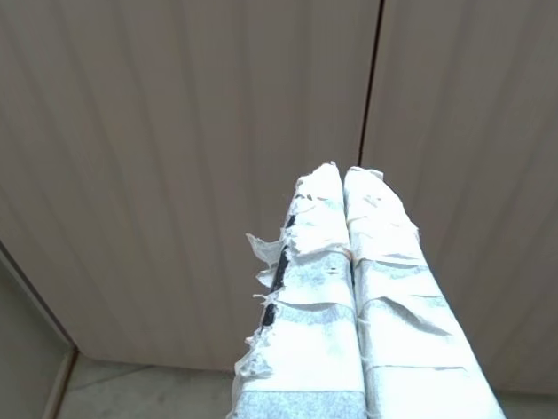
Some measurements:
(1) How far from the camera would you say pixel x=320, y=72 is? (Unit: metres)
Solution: 0.459
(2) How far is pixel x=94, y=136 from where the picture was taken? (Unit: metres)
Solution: 0.547
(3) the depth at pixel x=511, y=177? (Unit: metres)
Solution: 0.536
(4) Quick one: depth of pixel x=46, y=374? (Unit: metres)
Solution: 0.971
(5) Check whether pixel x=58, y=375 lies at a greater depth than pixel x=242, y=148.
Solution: yes
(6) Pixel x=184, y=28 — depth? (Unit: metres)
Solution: 0.439
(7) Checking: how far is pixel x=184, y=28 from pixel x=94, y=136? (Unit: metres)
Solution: 0.163
